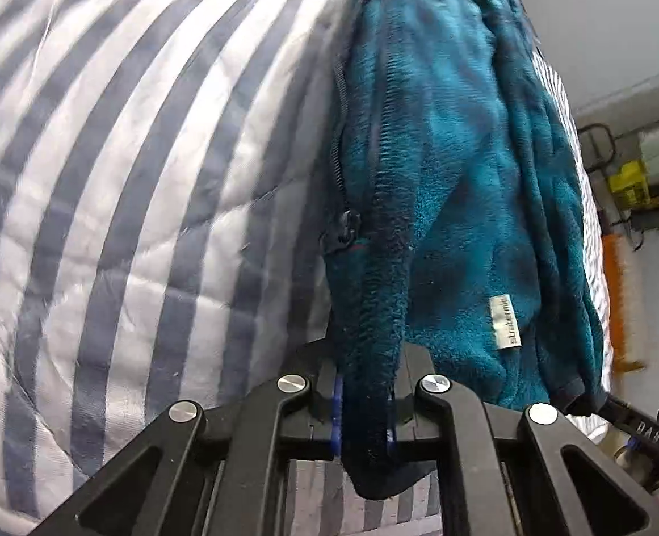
Operator: The spot at pixel x=401, y=54 is how far from the spot at pixel x=236, y=328, in inches? Tell me briefly.
Robot: Approximately 5.2 in.
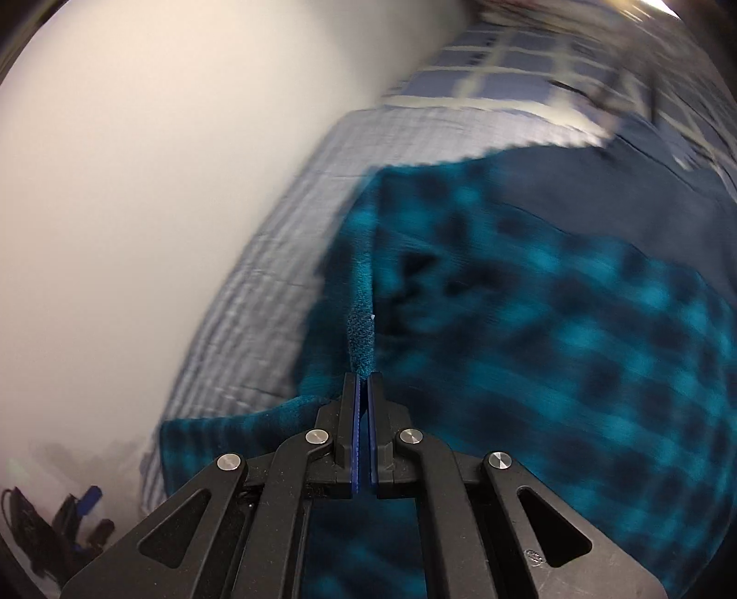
Operator: The jacket seen at x=554, y=323 is how far from the spot at pixel x=428, y=233, in inches? Tell me briefly.
Robot: Approximately 4.2 in.
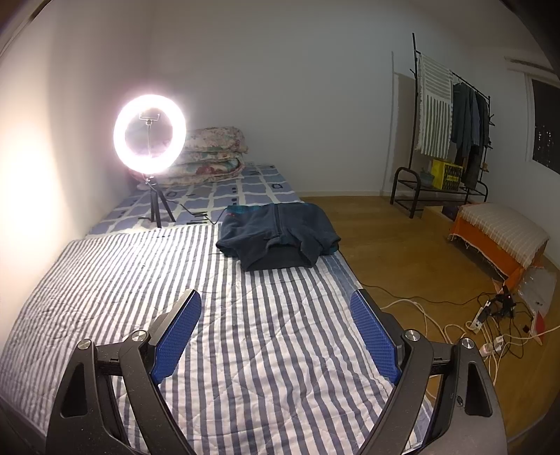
Operator: The striped quilt seen at x=245, y=333 is how far from the wooden floor seen at x=396, y=245, in inches? Tell me briefly.
Robot: Approximately 43.2 in.
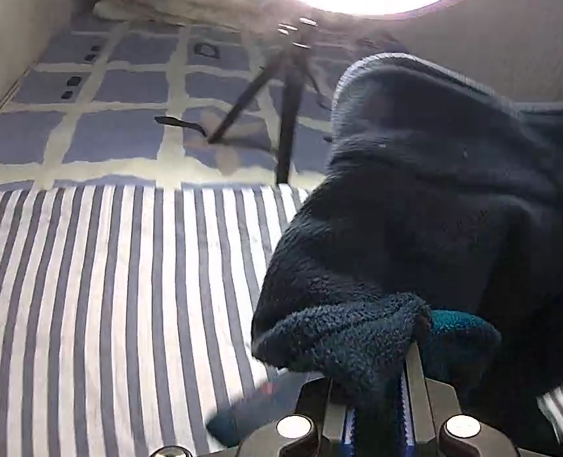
Operator: The checked sheet seen at x=113, y=122 is how far from the spot at pixel x=319, y=408, in inches? Tell me briefly.
Robot: Approximately 18.9 in.
